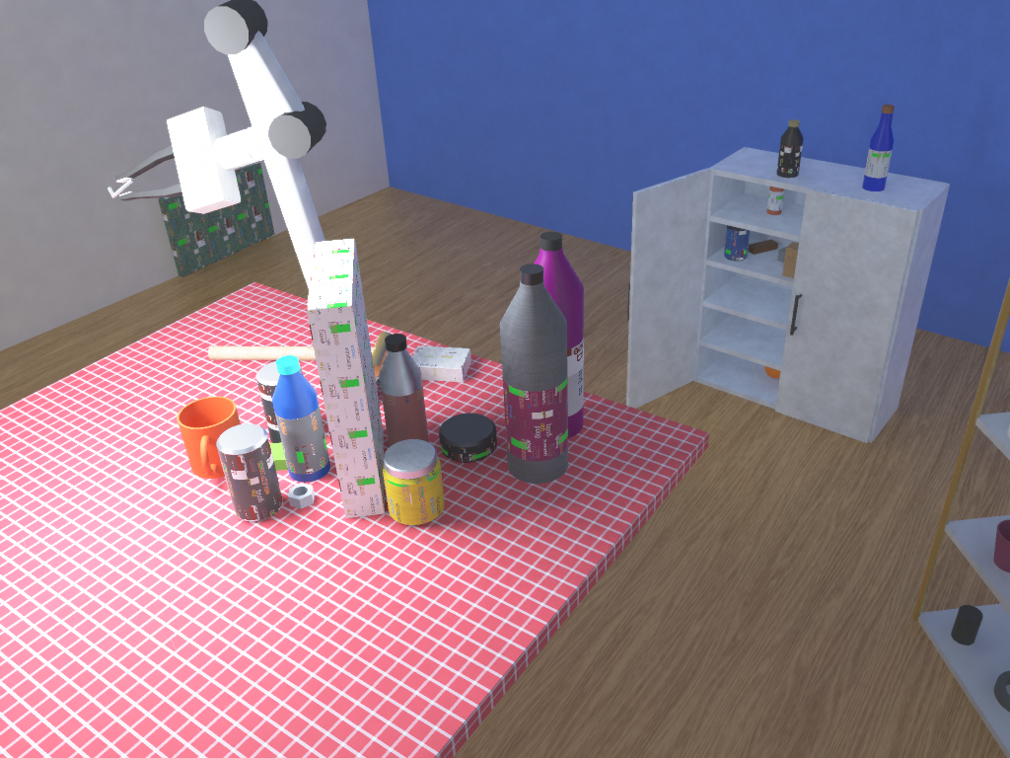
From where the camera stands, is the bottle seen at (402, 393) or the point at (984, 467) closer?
The bottle seen at (402, 393)
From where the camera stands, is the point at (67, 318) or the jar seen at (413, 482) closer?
The jar seen at (413, 482)
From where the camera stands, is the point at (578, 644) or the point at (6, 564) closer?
The point at (6, 564)
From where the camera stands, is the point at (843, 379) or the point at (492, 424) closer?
The point at (492, 424)
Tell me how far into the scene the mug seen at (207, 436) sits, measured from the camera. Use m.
1.24m
